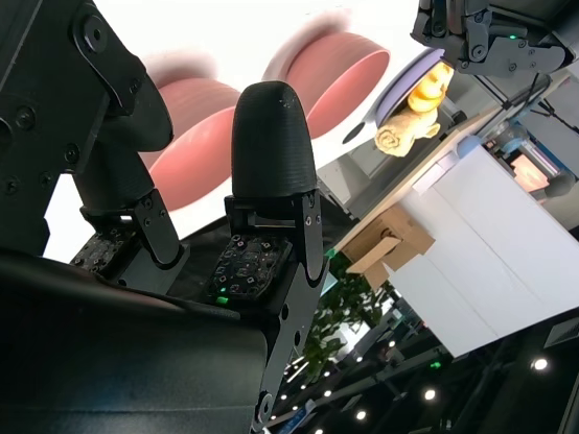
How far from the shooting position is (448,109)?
1.90 m

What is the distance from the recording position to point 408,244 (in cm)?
230.8

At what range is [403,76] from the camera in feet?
2.17

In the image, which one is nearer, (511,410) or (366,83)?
(366,83)

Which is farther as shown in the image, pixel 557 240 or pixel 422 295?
pixel 422 295

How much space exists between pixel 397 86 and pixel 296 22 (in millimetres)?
350

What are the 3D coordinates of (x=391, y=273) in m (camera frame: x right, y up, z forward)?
(0.618, -0.347, 2.518)

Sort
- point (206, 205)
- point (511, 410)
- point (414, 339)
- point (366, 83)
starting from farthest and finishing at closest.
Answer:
point (414, 339)
point (511, 410)
point (206, 205)
point (366, 83)

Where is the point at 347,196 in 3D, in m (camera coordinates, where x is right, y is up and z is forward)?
(0.308, 0.108, 2.216)

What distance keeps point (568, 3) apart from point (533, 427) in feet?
11.73

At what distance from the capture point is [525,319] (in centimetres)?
211.3

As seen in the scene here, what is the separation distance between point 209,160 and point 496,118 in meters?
2.18

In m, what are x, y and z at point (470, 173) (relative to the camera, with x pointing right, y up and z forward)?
(0.910, 0.217, 2.094)

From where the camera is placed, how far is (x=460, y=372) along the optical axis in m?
4.36

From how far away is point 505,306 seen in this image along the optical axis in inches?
84.76

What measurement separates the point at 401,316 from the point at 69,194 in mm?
4599

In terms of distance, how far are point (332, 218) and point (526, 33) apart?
3.307 feet

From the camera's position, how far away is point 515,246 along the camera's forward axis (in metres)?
2.05

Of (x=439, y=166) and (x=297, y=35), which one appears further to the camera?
(x=439, y=166)

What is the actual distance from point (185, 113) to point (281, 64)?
0.16 m

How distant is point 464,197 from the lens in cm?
213.8

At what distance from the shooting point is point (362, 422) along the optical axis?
4.75m

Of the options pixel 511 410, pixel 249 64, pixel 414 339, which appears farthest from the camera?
pixel 414 339
